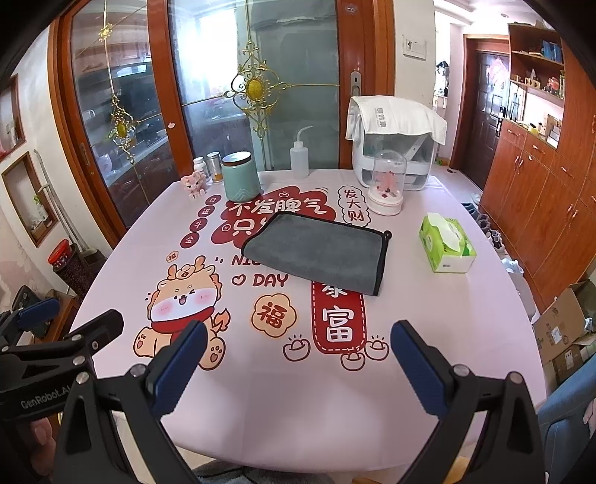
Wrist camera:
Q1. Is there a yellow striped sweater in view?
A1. no

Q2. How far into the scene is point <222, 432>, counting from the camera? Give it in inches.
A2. 10.0 inches

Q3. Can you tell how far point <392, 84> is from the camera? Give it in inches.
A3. 22.3 inches

